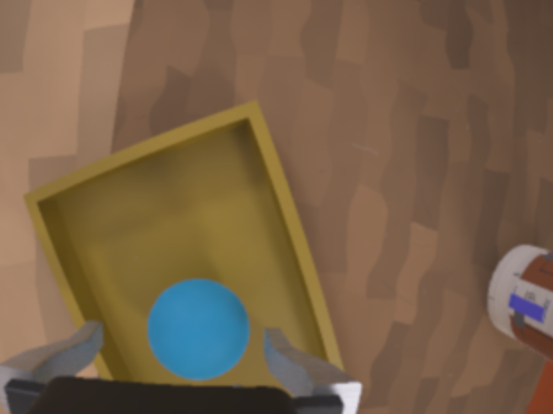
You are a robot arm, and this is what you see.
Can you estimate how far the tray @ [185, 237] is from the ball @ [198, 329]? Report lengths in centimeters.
around 5.0 centimeters

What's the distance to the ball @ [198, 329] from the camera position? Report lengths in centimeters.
around 12.8 centimeters

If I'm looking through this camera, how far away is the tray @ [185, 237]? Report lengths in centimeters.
around 16.5 centimeters

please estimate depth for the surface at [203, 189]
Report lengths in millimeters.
around 165 millimeters

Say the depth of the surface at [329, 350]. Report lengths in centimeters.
around 15.8 centimeters

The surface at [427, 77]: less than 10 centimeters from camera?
no

